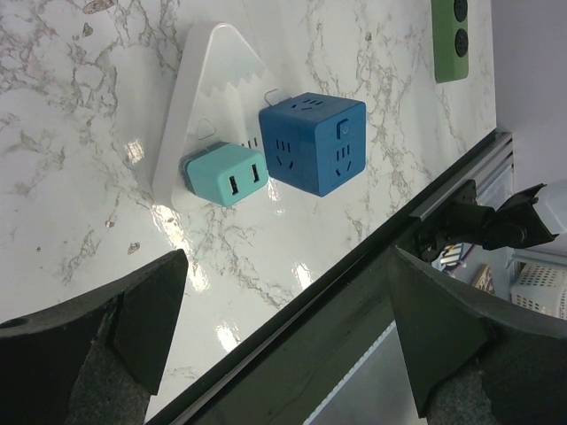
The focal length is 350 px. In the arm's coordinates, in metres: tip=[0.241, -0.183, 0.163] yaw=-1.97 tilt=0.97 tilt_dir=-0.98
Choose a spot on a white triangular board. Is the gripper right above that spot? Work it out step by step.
White triangular board: at (225, 84)
Where the gripper would land: (161, 220)
Error right in the picture: about 0.033 m
Error up in the picture: about 0.099 m
Picture right, in the arm's axes = (cos(yaw), sin(yaw)) = (cos(-1.97), sin(-1.97)) = (-0.389, -0.921)
Picture up, in the arm's axes = (-sin(yaw), cos(yaw)) = (0.921, -0.389)
Move = error right * picture right + error up * picture up = 0.033 * (-0.389, -0.921) + 0.099 * (0.921, -0.389) = (0.078, -0.069) m
Target = tip + move = (0.241, -0.183) + (0.078, -0.069) = (0.319, -0.252) m
Length of the move = sqrt(0.078^2 + (-0.069)^2) = 0.104 m
Lined up (within 0.02 m)? 0.104 >= 0.02, so no
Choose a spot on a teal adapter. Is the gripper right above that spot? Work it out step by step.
Teal adapter: at (223, 173)
Where the gripper would land: (161, 220)
Error right in the picture: about 0.011 m
Error up in the picture: about 0.036 m
Picture right, in the arm's axes = (cos(yaw), sin(yaw)) = (cos(-1.97), sin(-1.97)) = (-0.389, -0.921)
Picture up, in the arm's axes = (-sin(yaw), cos(yaw)) = (0.921, -0.389)
Move = error right * picture right + error up * picture up = 0.011 * (-0.389, -0.921) + 0.036 * (0.921, -0.389) = (0.029, -0.024) m
Target = tip + move = (0.241, -0.183) + (0.029, -0.024) = (0.270, -0.207) m
Length of the move = sqrt(0.029^2 + (-0.024)^2) = 0.038 m
Lined up (within 0.02 m)? 0.038 >= 0.02, so no
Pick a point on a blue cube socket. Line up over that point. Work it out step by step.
Blue cube socket: at (314, 133)
Where the gripper would land: (161, 220)
Error right in the picture: about 0.073 m
Error up in the picture: about 0.062 m
Picture right, in the arm's axes = (cos(yaw), sin(yaw)) = (cos(-1.97), sin(-1.97)) = (-0.389, -0.921)
Picture up, in the arm's axes = (-sin(yaw), cos(yaw)) = (0.921, -0.389)
Move = error right * picture right + error up * picture up = 0.073 * (-0.389, -0.921) + 0.062 * (0.921, -0.389) = (0.029, -0.091) m
Target = tip + move = (0.241, -0.183) + (0.029, -0.091) = (0.270, -0.274) m
Length of the move = sqrt(0.029^2 + (-0.091)^2) = 0.096 m
Lined up to begin with (within 0.02 m)? 0.096 >= 0.02, so no
